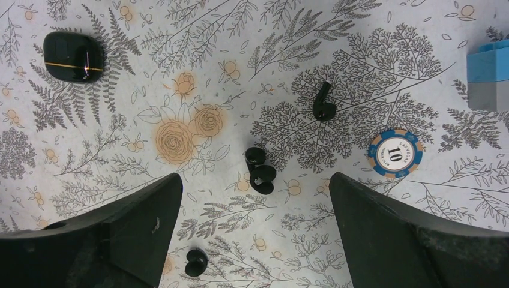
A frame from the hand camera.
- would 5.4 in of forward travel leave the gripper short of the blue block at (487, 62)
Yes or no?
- no
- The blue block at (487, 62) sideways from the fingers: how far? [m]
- The side-to-side move that centers the gripper on the blue block at (487, 62) is 0.147 m right.
